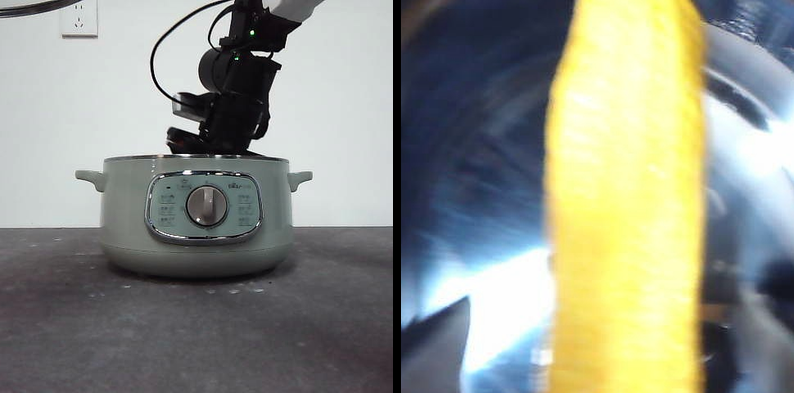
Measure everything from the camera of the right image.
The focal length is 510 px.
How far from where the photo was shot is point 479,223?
17.8cm

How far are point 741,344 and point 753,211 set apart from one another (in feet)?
0.144

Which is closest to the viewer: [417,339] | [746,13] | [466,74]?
[417,339]

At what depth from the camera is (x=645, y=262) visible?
0.127 m

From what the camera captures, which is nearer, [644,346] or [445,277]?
[644,346]

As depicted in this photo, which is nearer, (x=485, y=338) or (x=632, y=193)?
(x=632, y=193)

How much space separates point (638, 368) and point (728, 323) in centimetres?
5.1

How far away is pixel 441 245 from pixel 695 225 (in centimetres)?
9.4

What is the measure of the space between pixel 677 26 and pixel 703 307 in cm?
9.0

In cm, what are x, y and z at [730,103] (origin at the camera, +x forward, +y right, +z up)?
(15.7, 4.1, 2.9)

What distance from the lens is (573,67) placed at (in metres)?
0.129

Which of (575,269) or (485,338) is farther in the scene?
(485,338)

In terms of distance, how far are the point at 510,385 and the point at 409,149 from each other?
87 mm

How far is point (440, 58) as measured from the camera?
0.158 m

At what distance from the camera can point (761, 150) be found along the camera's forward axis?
0.159m

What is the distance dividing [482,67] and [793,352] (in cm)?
12.2

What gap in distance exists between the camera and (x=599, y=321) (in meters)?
0.126

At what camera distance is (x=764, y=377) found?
12.9 cm

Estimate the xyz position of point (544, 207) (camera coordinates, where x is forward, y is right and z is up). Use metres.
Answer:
(0.174, -0.018, -0.004)

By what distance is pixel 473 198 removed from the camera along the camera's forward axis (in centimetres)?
17.7

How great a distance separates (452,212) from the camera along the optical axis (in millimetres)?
178

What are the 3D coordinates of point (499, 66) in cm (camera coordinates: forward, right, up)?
(16.4, -3.1, 4.1)

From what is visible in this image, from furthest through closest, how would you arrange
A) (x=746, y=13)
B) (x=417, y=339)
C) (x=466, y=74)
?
(x=466, y=74)
(x=746, y=13)
(x=417, y=339)
